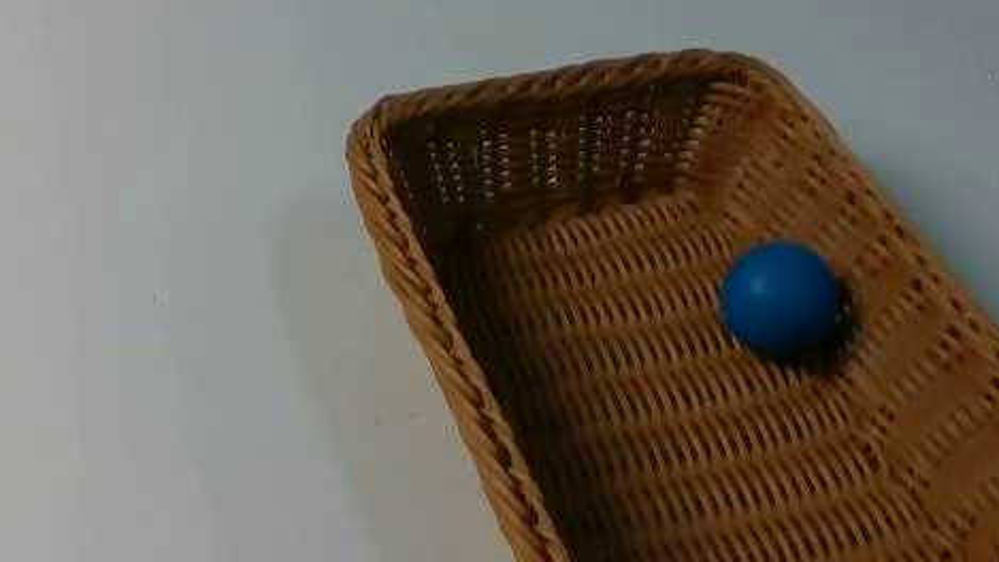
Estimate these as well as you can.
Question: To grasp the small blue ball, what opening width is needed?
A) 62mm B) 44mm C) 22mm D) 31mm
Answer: B

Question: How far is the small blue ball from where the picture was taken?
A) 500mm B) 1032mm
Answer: A

